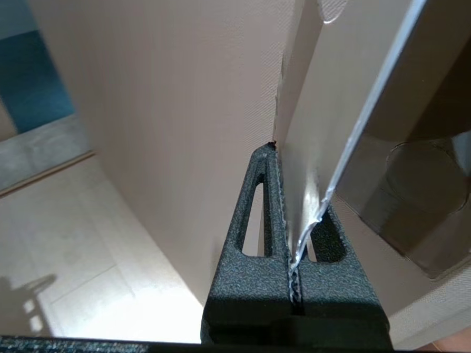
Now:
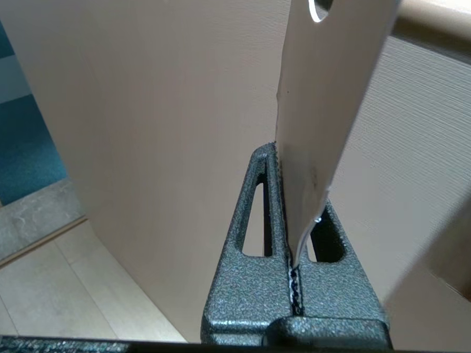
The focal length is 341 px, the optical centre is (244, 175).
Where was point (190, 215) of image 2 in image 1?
[165, 146]
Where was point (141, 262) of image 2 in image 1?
[137, 196]
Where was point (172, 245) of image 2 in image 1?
[156, 177]
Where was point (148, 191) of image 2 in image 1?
[132, 121]
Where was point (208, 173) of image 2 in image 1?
[172, 99]
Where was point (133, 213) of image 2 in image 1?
[125, 145]
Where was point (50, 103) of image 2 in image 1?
[50, 28]
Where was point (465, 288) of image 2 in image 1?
[367, 213]
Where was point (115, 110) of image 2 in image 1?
[97, 33]
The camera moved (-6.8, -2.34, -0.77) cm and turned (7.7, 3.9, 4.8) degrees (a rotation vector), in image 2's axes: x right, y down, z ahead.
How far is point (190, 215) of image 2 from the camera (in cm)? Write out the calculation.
Match in image 1: (165, 146)
Lens distortion: small
Corrected for the turn = (165, 146) rotated by (-7.7, -3.9, -4.8) degrees = (140, 200)
Shift in x = 140 - 190 = -50 px
Pixels from centre = 140 - 244 = -104 px
Depth = (focal length * move right - pixels from centre * move ahead) / shift = (341 * (-6.8) - (-104) * (-0.77)) / (-50) = (-2318.8 - 80.08) / (-50) = -2398.88 / (-50) = 48.0 cm
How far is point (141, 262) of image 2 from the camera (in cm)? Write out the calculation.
Match in image 1: (137, 196)
Lens distortion: small
Corrected for the turn = (137, 196) rotated by (-7.7, -3.9, -4.8) degrees = (113, 254)
Shift in x = 113 - 141 = -28 px
Pixels from centre = 113 - 244 = -131 px
Depth = (focal length * move right - pixels from centre * move ahead) / shift = (341 * (-6.8) - (-131) * (-0.77)) / (-28) = (-2318.8 - 100.87) / (-28) = -2419.67 / (-28) = 86.4 cm
